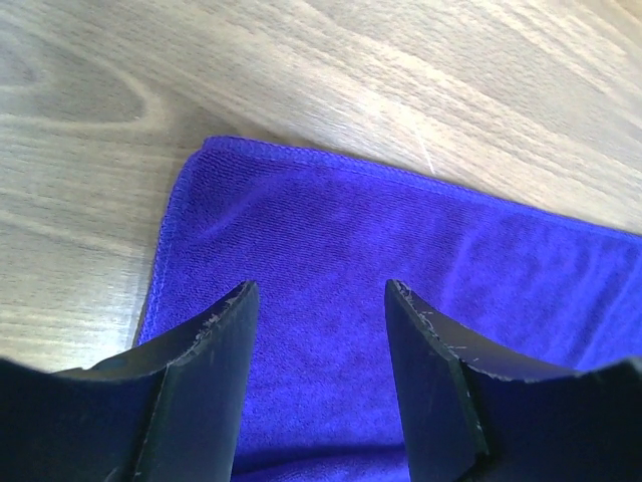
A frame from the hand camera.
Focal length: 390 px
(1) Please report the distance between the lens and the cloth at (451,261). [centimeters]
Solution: 22.1 cm
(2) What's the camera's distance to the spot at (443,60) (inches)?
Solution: 7.0 in
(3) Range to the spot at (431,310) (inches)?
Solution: 4.5 in
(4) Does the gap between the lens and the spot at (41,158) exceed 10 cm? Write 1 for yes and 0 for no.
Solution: 1
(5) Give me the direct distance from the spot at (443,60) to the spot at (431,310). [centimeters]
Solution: 12.4 cm
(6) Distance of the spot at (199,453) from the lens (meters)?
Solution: 0.083 m
